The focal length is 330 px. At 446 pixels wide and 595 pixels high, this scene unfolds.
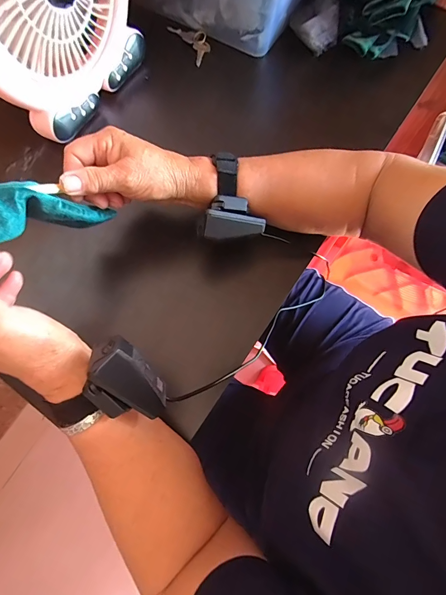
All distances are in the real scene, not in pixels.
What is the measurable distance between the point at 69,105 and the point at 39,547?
1249 mm

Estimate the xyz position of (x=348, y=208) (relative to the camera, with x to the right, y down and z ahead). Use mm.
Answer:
(128, -90, 346)

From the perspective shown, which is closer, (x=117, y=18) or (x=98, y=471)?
(x=98, y=471)

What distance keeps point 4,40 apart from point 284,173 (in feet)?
1.021

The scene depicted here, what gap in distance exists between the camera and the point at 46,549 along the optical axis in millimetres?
992

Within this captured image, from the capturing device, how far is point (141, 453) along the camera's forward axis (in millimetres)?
256

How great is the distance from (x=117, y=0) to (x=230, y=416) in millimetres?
574

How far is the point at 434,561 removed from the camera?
0.495 feet

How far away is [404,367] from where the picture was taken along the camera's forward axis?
0.258 meters

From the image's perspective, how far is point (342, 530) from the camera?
0.194m

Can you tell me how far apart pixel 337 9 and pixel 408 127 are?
45.1cm

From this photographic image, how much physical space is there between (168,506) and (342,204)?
1.059ft

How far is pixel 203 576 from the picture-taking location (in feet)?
0.774

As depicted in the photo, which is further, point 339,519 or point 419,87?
point 419,87

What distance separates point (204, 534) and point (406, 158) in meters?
0.388

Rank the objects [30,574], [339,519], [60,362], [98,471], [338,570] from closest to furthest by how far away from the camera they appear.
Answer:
[338,570] → [339,519] → [60,362] → [98,471] → [30,574]

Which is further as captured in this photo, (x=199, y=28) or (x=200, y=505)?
(x=199, y=28)

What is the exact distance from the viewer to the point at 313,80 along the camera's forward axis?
19.12 inches

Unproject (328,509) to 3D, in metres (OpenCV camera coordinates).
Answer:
(0.067, 0.138, 0.213)

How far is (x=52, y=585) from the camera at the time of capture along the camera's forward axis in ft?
3.145

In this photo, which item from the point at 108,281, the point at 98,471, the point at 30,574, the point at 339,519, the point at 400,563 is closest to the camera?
the point at 400,563

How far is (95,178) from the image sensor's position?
28.9cm

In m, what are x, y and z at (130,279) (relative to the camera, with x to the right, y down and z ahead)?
(-0.125, -0.022, 0.429)
